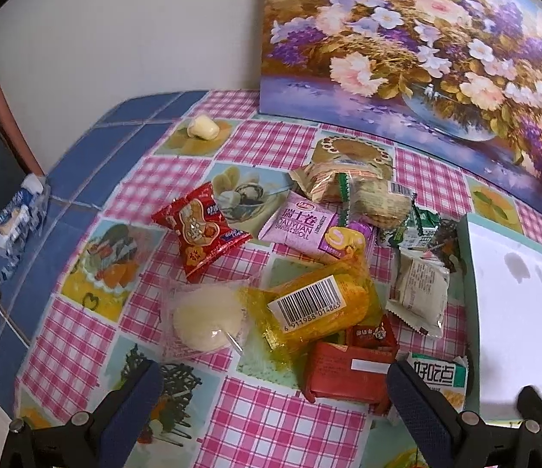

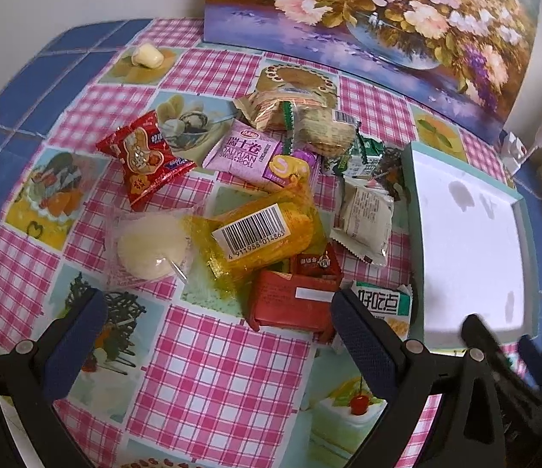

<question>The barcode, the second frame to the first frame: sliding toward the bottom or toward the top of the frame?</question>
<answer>toward the bottom</answer>
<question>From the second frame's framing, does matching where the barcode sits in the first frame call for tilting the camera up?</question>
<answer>yes</answer>
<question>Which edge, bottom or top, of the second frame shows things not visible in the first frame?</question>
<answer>bottom</answer>
